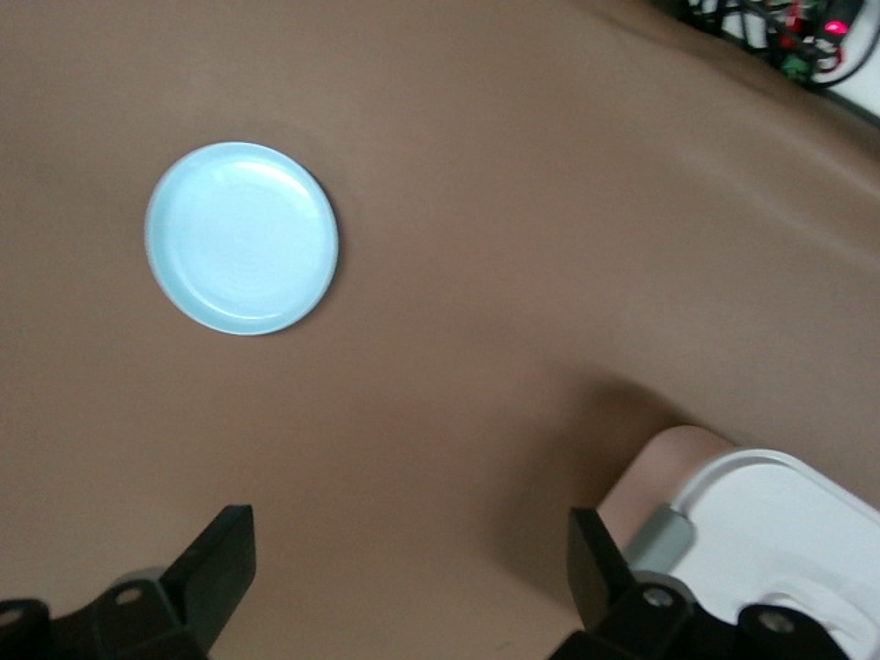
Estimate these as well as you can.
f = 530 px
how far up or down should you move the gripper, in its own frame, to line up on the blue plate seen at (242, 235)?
129 millimetres up

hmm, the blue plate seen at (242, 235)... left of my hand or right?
left

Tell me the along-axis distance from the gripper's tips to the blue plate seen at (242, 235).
376 millimetres

